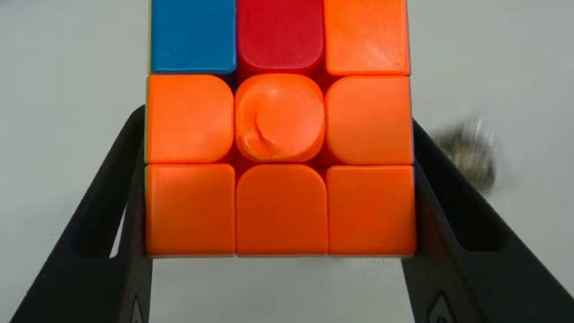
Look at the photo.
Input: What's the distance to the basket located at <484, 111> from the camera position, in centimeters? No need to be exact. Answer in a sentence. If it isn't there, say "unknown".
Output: unknown
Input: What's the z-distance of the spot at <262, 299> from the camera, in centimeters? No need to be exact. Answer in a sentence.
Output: Measured from the camera, the spot at <262, 299> is 28 centimeters away.
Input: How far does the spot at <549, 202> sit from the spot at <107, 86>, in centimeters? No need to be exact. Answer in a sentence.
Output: The spot at <107, 86> and the spot at <549, 202> are 30 centimeters apart.
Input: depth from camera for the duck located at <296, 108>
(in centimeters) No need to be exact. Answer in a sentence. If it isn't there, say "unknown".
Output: unknown
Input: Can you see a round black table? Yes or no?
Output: no
